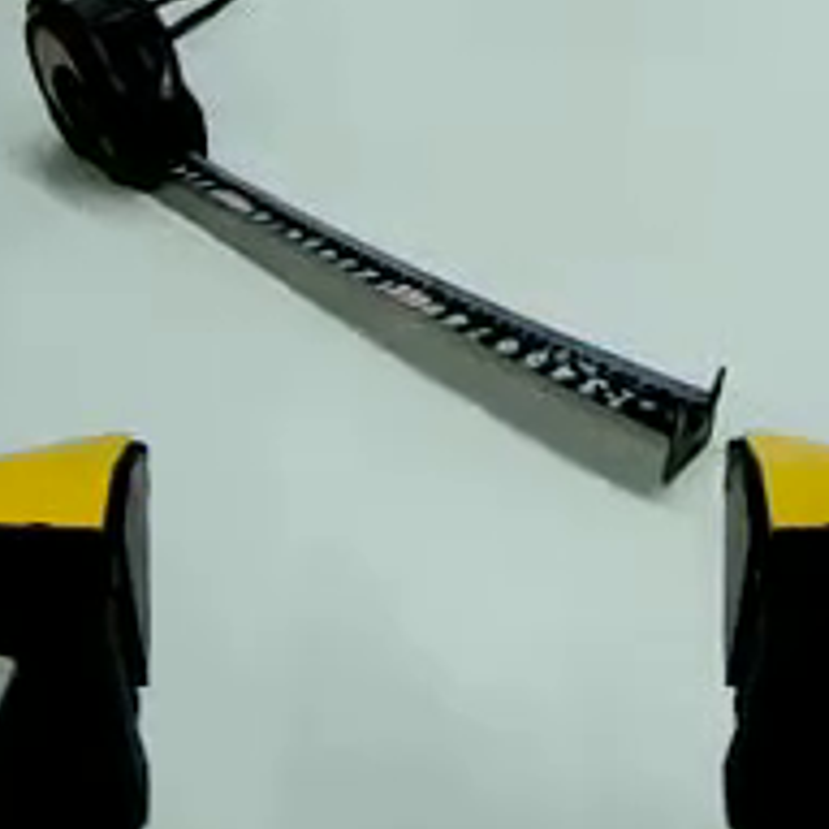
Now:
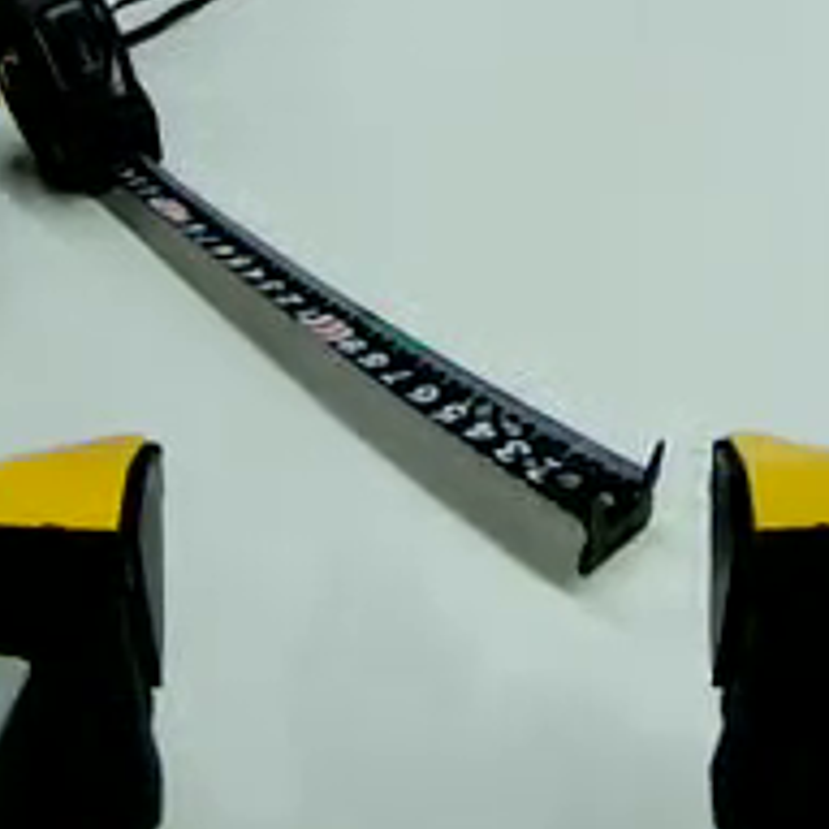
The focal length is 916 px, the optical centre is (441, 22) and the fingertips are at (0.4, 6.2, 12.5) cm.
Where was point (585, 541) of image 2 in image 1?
[667, 452]
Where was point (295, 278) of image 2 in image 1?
[366, 255]
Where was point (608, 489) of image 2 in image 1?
[679, 410]
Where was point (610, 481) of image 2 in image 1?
[680, 404]
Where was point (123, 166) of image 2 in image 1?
[175, 162]
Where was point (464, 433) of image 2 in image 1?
[549, 375]
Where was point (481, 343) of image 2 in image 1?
[546, 306]
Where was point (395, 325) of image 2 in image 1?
[466, 291]
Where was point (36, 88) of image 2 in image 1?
[93, 90]
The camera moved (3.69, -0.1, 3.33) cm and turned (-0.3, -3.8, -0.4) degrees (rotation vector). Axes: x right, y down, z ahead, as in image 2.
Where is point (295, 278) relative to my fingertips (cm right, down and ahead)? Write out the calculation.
Match in image 1: (366, 255)
Lens distortion: small
With the camera's turn undone = (366, 255) rotated by (0.3, 3.8, 0.4) degrees = (425, 249)
Shift in x = 425 - 295 = 130 px
Pixels from centre = 425 - 441 = -16 px
Depth = (focal length * move right - pixels from centre * move ahead) / shift = (916 * 3.69 - (-16) * 3.33) / 130 = (3380.04 - (-53.28)) / 130 = 3433.32 / 130 = 26.4 cm
Right of the camera: about -4.3 cm
Down from the camera: about 7.7 cm
Offset = (right, down, depth) - fingertips = (-4.3, 7.7, 26.4) - (0.4, 6.2, 12.5) = (-4.7, 1.5, 13.9) cm
Would the fingertips close on that exact spot? no
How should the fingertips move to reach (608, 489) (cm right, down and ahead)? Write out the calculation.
Match in image 1: (679, 410)
Lens distortion: large, but it mostly cancels out here
With the camera's turn undone = (679, 410) rotated by (0.3, 3.8, 0.4) degrees = (742, 414)
Shift in x = 742 - 608 = 134 px
Pixels from centre = 742 - 441 = 301 px
Depth = (focal length * move right - pixels from centre * move ahead) / shift = (916 * 3.69 - 301 * 3.33) / 134 = (3380.04 - 1002.33) / 134 = 2377.71 / 134 = 17.7 cm
Right of the camera: about 3.6 cm
Down from the camera: about 10.0 cm
Offset = (right, down, depth) - fingertips = (3.6, 10.0, 17.7) - (0.4, 6.2, 12.5) = (3.2, 3.8, 5.2) cm
Would the fingertips close on that exact spot? no
